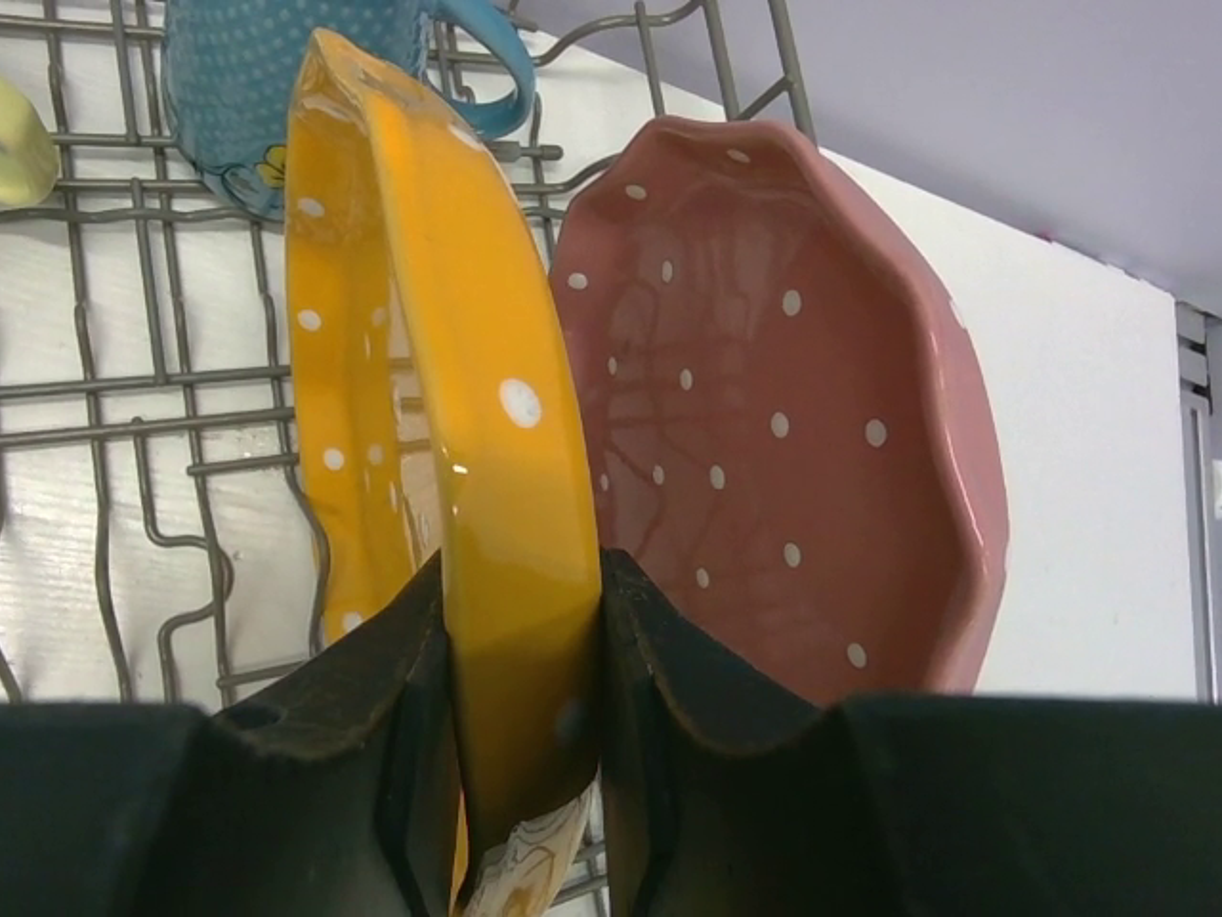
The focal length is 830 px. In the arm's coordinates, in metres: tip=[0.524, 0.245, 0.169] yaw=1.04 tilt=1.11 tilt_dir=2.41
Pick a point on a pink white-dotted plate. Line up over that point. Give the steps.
Pink white-dotted plate: pixel (787, 411)
Going straight down, the gripper lands at: (370, 592)
Error right in the picture ~ 0.076 m
Error up in the picture ~ 0.040 m
Picture right, in the arm's axes = (cos(yaw), sin(yaw)) = (cos(1.04), sin(1.04)) = (0.506, 0.862)
Picture up, in the arm's axes = (-sin(yaw), cos(yaw)) = (-0.862, 0.506)
Move = error right * picture right + error up * picture up = 0.076 * (0.506, 0.862) + 0.040 * (-0.862, 0.506) = (0.004, 0.086) m
Target = tip + move = (0.524, 0.245) + (0.004, 0.086) = (0.528, 0.331) m
Length of the move = sqrt(0.004**2 + 0.086**2) = 0.086 m
Lined up before the move (within 0.02 m)? 0.086 >= 0.02, so no
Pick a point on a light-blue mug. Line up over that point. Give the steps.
Light-blue mug: pixel (207, 62)
Going straight down, the gripper lands at: (370, 592)
Error right in the picture ~ -0.066 m
Error up in the picture ~ 0.143 m
Picture right, in the arm's axes = (cos(yaw), sin(yaw)) = (cos(1.04), sin(1.04)) = (0.506, 0.862)
Picture up, in the arm's axes = (-sin(yaw), cos(yaw)) = (-0.862, 0.506)
Move = error right * picture right + error up * picture up = -0.066 * (0.506, 0.862) + 0.143 * (-0.862, 0.506) = (-0.157, 0.015) m
Target = tip + move = (0.524, 0.245) + (-0.157, 0.015) = (0.367, 0.260) m
Length of the move = sqrt((-0.157)**2 + 0.015**2) = 0.158 m
Lined up before the move (within 0.02 m)? 0.158 >= 0.02, so no
